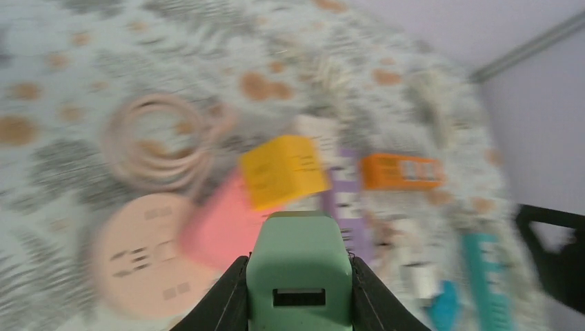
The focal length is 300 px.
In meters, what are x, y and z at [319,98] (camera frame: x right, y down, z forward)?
(0.039, -0.102, 0.459)

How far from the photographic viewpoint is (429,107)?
0.604 metres

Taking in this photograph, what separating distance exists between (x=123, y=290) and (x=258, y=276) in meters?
0.193

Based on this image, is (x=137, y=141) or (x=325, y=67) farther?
(x=325, y=67)

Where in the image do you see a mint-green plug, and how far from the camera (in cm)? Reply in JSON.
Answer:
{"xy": [300, 269], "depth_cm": 7.6}

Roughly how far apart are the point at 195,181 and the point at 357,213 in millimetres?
205

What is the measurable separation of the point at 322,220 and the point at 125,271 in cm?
19.3

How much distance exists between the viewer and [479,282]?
49.0 cm

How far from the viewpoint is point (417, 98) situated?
0.620 meters

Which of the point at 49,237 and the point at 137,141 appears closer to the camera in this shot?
the point at 49,237

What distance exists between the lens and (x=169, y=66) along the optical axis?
0.351 metres

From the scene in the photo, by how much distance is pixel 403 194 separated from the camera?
49.6 cm

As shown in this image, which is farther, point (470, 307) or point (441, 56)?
point (441, 56)

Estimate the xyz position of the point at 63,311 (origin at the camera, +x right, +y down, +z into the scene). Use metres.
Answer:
(-0.182, 0.116, 0.233)

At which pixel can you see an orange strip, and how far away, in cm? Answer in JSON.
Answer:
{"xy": [401, 171], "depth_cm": 46.3}

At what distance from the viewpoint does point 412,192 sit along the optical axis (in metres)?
0.510

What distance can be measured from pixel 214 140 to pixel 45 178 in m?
0.159

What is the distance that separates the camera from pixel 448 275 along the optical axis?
1.602 ft

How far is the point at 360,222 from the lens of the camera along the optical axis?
1.264ft
